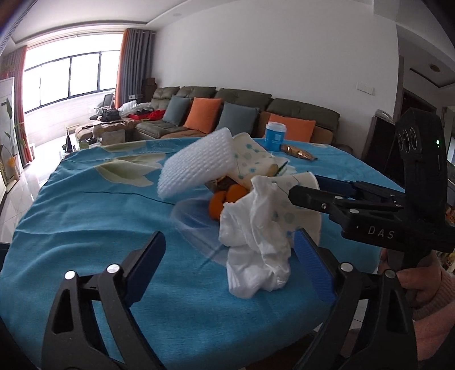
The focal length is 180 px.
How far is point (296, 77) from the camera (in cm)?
142.2
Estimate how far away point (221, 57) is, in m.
1.873
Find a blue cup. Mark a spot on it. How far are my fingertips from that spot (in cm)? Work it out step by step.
Where the fingertips would meet: pixel (229, 229), depth ≈ 13.1 cm
Blue cup: pixel (275, 131), depth ≈ 43.7 cm
Ahead = object depth - fingertip depth = 43.7 - 13.1 = 30.6 cm
Right of the fingertips ≈ 12.1 cm
Down from the fingertips ≈ -17.2 cm
Distance = sqrt(ahead^2 + right^2 + down^2) = sqrt(30.6^2 + 12.1^2 + (-17.2)^2) = 37.1 cm
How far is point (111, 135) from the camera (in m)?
0.902
